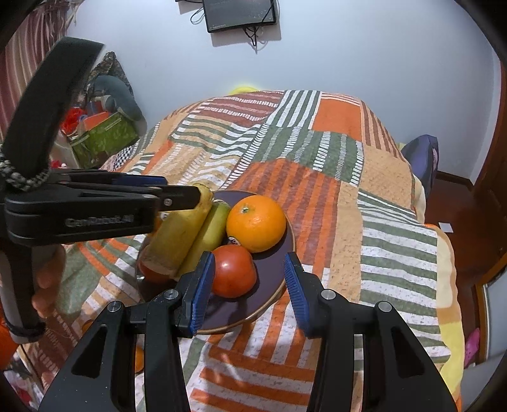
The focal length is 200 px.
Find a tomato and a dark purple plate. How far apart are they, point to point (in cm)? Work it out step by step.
Tomato: at (234, 268), depth ≈ 16.1 cm
Dark purple plate: at (224, 313), depth ≈ 16.3 cm
Gap in the image plane ≈ 4.8 cm
Depth gap = 16.3 − 16.1 = 0.2 cm
Distance = √(gap in the image plane² + depth gap²) = √(4.8² + 0.2²) = 4.8 cm
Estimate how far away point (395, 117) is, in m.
0.902
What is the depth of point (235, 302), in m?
0.172
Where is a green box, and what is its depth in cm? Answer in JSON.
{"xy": [92, 148], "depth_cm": 104.9}
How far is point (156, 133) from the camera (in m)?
0.483
